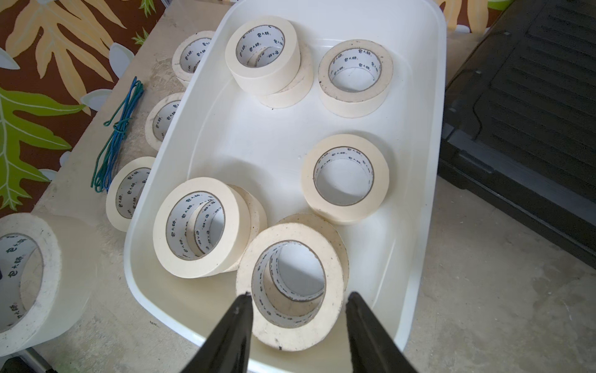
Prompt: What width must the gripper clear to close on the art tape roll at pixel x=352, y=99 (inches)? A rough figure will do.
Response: approximately 4 in

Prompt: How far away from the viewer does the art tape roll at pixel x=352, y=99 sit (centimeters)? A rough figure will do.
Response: approximately 31 cm

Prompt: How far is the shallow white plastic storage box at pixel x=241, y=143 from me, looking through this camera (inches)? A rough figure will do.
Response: approximately 14 in

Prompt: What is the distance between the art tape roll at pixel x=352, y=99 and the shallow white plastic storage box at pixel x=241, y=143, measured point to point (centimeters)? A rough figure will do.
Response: approximately 20 cm

